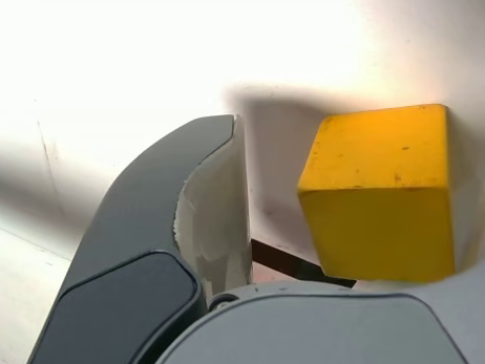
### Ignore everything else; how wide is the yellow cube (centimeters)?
Just about 3.8cm.

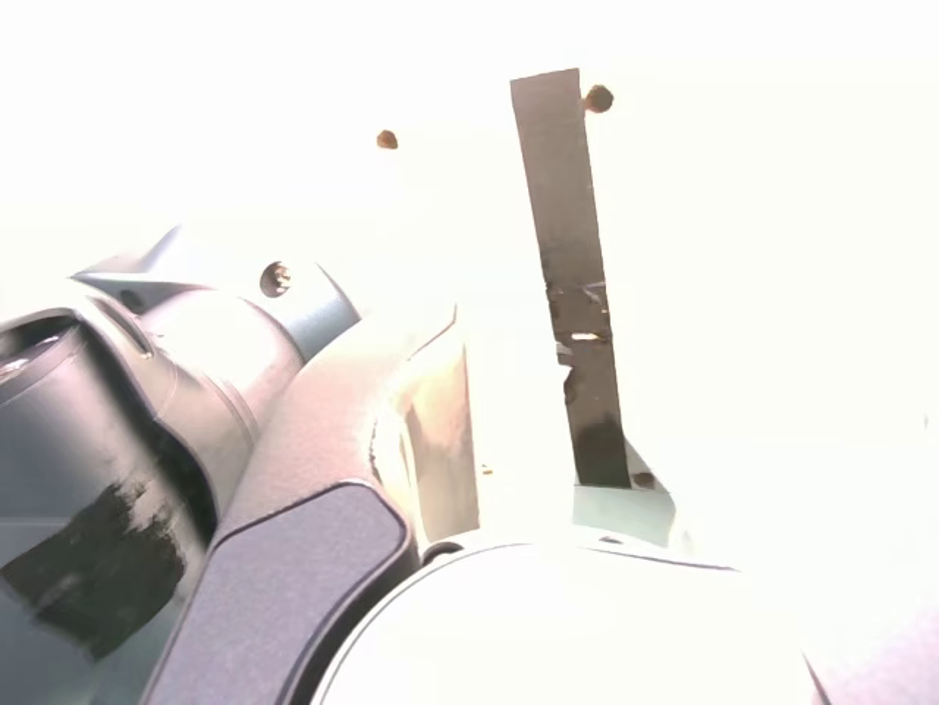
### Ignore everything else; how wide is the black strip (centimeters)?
Just about 1.9cm.

